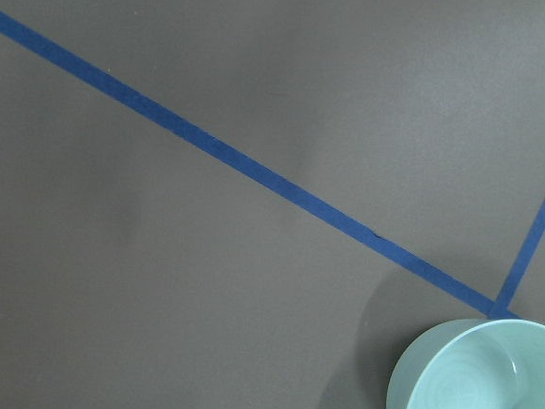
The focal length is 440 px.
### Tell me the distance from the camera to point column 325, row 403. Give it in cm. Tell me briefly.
Close to 26 centimeters.

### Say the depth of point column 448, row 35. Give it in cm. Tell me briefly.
Looks like 27 centimeters.

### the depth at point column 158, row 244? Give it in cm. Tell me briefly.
Estimated at 25 centimeters.

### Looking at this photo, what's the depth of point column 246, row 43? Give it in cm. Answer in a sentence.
I'd say 26 centimeters.

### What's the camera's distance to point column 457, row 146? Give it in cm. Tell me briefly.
Roughly 27 centimeters.

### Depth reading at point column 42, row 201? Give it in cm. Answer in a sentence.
Point column 42, row 201 sits about 24 centimeters away.

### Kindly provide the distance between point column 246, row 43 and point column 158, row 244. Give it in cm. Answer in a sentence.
My estimate is 13 centimeters.

